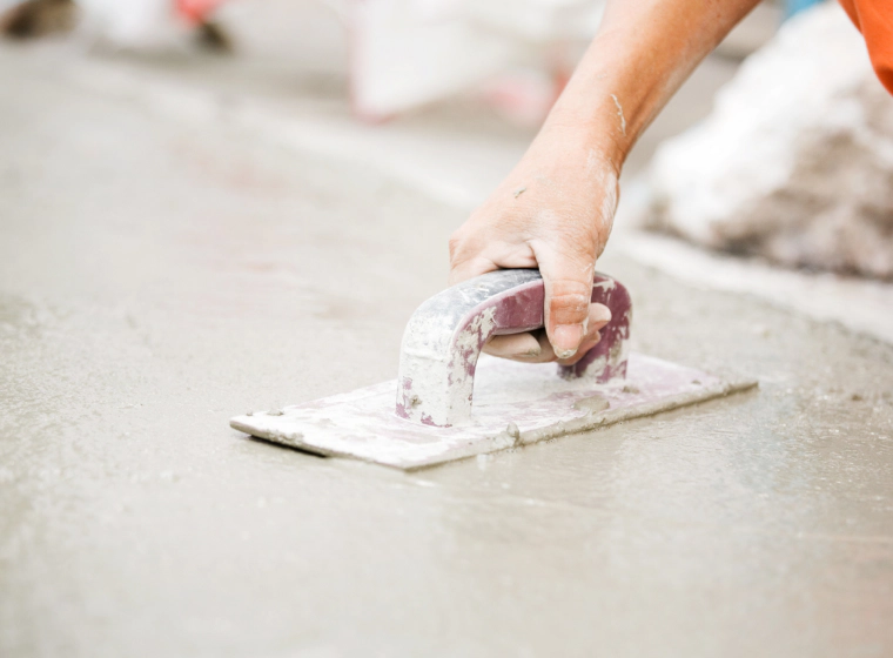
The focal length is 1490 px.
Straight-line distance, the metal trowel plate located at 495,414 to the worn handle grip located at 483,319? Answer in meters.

About 0.056 meters.

